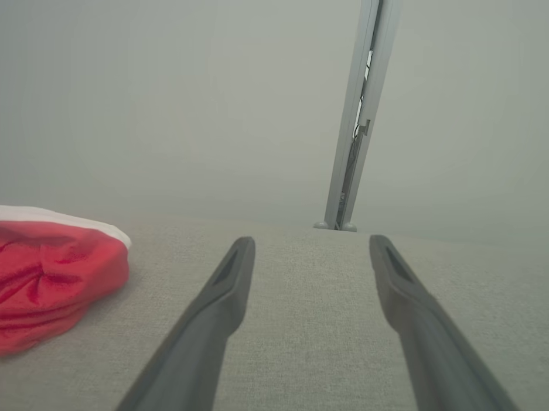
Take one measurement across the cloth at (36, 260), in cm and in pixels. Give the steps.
True size ≈ 10.7 cm
Edge pixels: (36, 208), (36, 343)
Size in pixels = 343 − 208 = 135 px
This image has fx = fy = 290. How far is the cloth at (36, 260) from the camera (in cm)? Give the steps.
Depth = focal length × true size / size in pixels = 290 × 10.7 / 135 = 23.0 cm
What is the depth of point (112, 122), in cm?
62.0
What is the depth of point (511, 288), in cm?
35.9
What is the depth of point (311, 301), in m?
0.284
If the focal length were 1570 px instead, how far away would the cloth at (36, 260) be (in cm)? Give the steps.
Depth = focal length × true size / size in pixels = 1570 × 10.7 / 135 = 124.4 cm
